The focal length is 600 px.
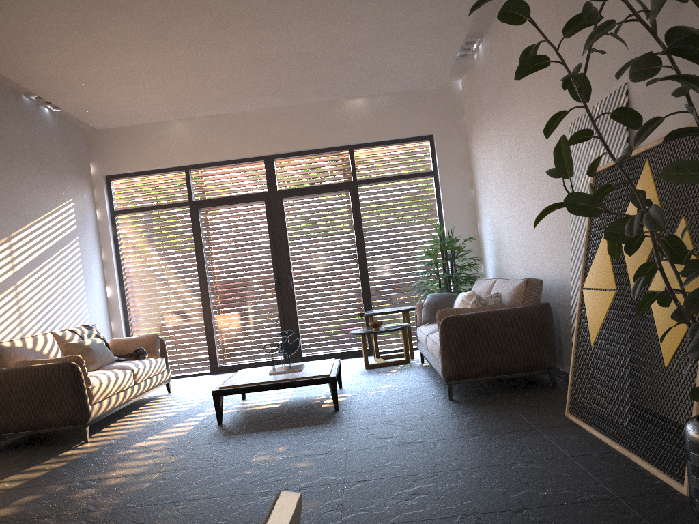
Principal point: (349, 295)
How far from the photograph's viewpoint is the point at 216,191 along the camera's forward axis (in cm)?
841

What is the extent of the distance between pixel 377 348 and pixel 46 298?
153 inches

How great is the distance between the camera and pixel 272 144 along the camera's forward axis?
26.9 feet

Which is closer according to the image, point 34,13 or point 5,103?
point 34,13

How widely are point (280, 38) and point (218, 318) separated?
160 inches

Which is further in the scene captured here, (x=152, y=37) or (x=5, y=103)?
(x=5, y=103)

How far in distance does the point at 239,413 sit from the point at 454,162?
4.63 m

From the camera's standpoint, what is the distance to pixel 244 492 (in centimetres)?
326

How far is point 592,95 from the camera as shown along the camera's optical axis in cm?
401

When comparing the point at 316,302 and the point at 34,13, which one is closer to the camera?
the point at 34,13

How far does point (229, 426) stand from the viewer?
4.96 metres

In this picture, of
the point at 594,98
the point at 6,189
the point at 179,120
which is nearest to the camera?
the point at 594,98

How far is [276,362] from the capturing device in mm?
8380

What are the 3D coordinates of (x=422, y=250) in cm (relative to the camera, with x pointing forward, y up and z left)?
(838, 62, -102)

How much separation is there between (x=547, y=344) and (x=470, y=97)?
405 centimetres

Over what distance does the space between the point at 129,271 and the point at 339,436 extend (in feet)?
17.6

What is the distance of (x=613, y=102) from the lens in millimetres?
3683

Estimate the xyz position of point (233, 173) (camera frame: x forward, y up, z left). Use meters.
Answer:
(8.39, 1.69, 1.61)

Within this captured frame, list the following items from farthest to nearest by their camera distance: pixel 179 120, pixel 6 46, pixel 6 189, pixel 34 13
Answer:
pixel 179 120 → pixel 6 189 → pixel 6 46 → pixel 34 13

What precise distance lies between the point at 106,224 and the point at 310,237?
110 inches

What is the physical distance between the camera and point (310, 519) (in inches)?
109

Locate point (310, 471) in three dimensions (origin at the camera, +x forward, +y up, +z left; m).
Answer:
(3.50, -1.02, 0.22)

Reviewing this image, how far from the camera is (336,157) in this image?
8.37m
